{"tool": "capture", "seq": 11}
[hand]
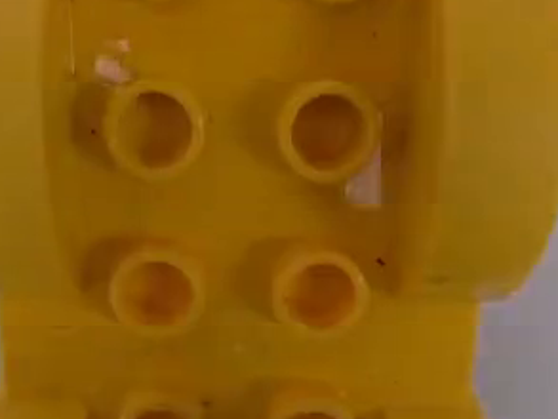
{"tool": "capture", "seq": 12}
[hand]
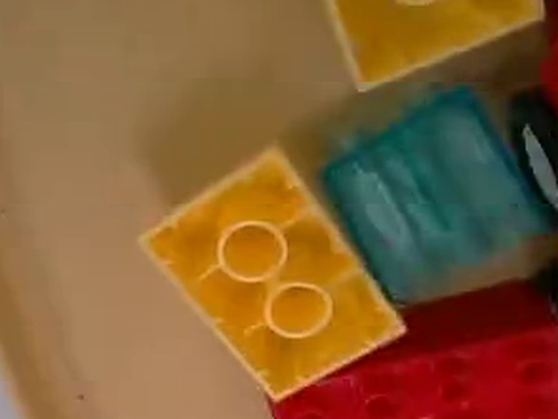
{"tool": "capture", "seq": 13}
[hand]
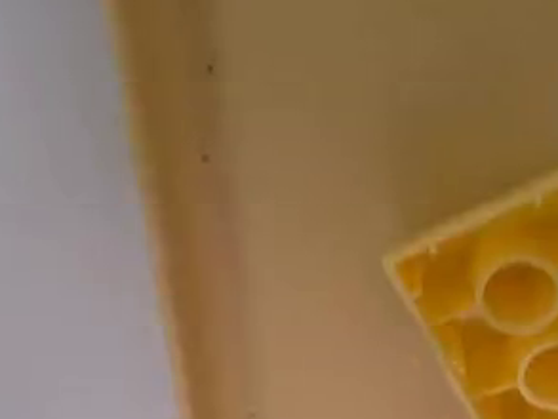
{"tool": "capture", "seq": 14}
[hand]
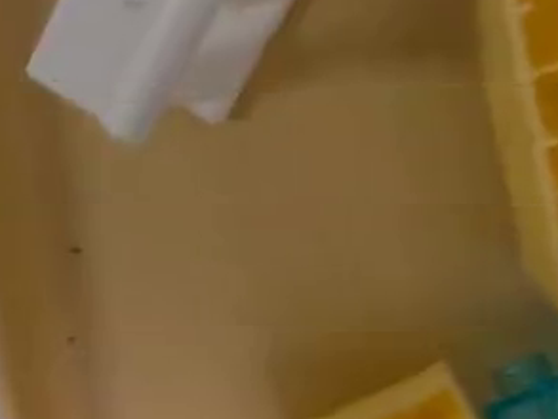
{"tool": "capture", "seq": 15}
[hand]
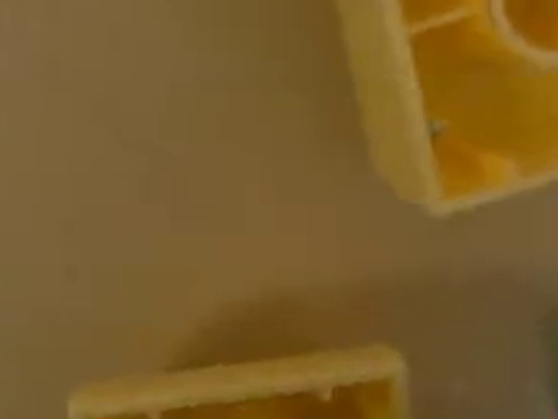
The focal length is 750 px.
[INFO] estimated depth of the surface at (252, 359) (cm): 9
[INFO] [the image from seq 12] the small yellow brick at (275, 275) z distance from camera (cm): 15
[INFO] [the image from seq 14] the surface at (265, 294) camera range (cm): 12
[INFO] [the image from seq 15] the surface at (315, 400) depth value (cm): 8
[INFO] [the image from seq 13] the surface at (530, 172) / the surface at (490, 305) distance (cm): 3
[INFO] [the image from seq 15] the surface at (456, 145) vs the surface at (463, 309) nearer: surface at (456, 145)
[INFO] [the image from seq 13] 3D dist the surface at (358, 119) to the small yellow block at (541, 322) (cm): 5
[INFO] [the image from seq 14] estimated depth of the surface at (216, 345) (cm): 13
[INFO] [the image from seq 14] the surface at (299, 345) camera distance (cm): 13
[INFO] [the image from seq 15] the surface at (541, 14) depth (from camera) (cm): 7
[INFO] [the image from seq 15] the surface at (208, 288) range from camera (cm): 9
